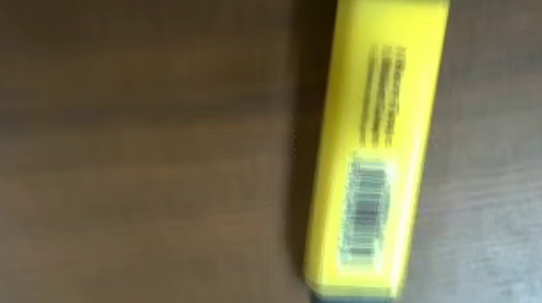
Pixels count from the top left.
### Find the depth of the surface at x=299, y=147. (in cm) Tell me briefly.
Maybe 15.0 cm.

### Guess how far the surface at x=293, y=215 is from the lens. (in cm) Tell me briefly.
15.5 cm or so.

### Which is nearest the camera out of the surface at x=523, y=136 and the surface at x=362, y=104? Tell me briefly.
That would be the surface at x=362, y=104.

